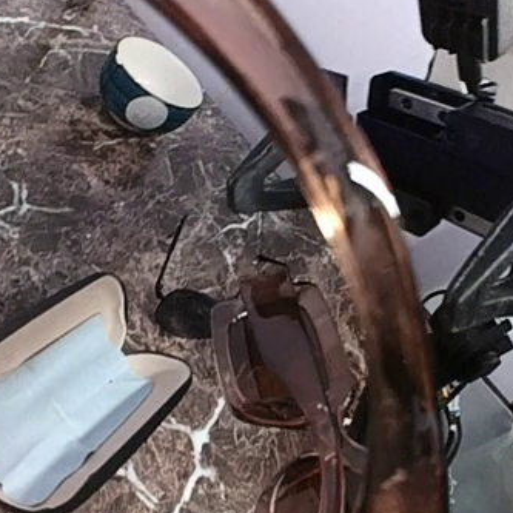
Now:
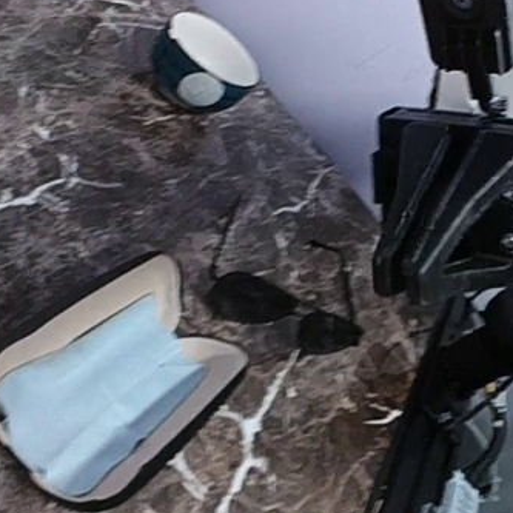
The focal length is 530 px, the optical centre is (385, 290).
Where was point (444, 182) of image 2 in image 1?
moved
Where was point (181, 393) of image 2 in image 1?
[129, 407]
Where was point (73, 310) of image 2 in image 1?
[22, 332]
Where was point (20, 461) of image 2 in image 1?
out of view
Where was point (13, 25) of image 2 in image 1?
out of view
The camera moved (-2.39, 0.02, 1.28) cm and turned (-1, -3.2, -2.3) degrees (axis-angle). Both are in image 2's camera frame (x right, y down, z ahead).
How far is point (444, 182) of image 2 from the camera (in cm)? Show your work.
Match in image 1: it moved, so can't triangulate
Depth by eye ≈ 20.2 cm
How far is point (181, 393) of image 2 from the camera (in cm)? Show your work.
Match in image 1: (129, 407)
Lens distortion: too large to triangulate
Depth by eye ≈ 29.8 cm
